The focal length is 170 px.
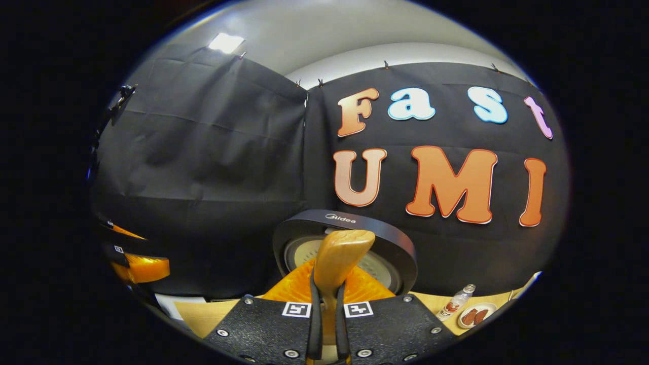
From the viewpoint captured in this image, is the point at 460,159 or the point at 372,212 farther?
the point at 372,212

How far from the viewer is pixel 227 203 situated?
2.255ft

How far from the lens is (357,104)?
809 mm

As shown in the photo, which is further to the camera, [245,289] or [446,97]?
[245,289]

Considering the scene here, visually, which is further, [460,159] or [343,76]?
[343,76]

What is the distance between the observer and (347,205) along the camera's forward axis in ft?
2.59

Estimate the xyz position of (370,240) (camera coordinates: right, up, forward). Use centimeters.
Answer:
(2.7, -3.7, 9.2)

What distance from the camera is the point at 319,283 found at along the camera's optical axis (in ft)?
0.30

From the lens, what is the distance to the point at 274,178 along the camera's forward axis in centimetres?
88.7

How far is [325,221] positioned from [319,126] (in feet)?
2.96

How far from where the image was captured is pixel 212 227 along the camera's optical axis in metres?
0.64

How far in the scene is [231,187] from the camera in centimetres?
69.8

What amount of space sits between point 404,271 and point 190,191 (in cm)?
81.3

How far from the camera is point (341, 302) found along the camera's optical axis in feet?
0.24

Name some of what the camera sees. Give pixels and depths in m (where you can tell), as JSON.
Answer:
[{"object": "small bottle", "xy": [456, 303]}, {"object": "lid", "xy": [391, 251], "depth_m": 0.148}, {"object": "spoon handle", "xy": [340, 256], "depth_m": 0.088}]

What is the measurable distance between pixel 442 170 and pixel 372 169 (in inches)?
12.32

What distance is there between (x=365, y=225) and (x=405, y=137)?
0.62 metres

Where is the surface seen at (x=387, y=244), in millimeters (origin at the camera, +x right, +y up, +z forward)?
(62, -66, 147)
